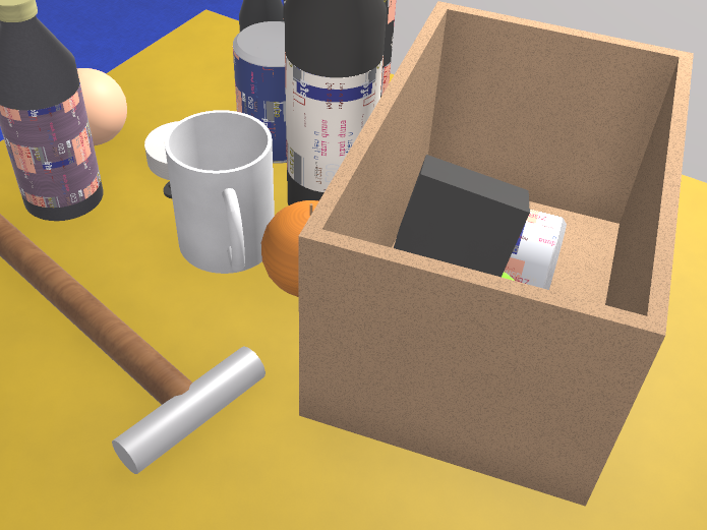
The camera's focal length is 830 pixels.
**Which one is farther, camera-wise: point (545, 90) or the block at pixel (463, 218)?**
The farther one is point (545, 90).

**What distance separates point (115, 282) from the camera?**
66.4 cm or so.

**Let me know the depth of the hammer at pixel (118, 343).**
It's 58.8 cm away.

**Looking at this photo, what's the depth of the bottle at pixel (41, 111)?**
63.7 cm.

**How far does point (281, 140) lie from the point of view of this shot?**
The depth is 76.0 cm.

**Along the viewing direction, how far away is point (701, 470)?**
56.2 cm, roughly.

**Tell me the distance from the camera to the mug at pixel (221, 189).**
61.5 cm, roughly.

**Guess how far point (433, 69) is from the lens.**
Roughly 67.1 cm from the viewpoint.

